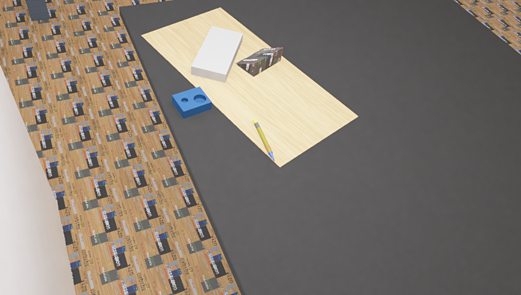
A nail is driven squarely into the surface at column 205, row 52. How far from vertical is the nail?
0°.

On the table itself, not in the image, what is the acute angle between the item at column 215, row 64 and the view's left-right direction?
78°.

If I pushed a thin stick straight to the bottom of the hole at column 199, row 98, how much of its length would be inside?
1.2cm.

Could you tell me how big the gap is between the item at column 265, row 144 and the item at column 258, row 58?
15.0cm.

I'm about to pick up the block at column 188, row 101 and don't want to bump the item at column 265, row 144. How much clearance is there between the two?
9.7cm.

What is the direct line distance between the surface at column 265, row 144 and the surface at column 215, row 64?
25.6cm.

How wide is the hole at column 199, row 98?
2.8cm.

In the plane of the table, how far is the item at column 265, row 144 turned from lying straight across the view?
69°.

